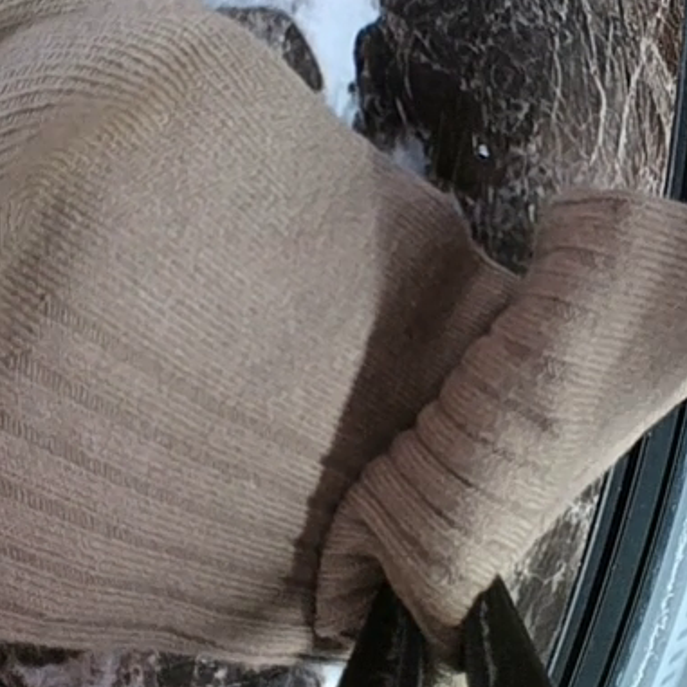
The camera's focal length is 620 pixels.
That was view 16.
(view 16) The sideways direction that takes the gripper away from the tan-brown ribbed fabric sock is right.
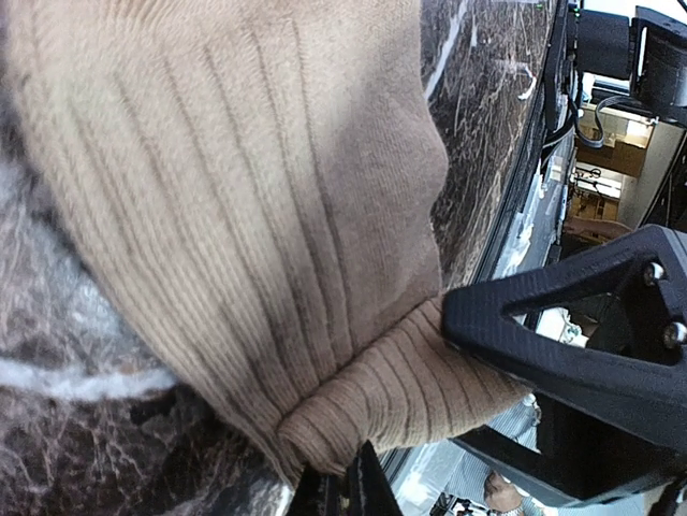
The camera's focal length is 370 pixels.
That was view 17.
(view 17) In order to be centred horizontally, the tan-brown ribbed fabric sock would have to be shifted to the right.
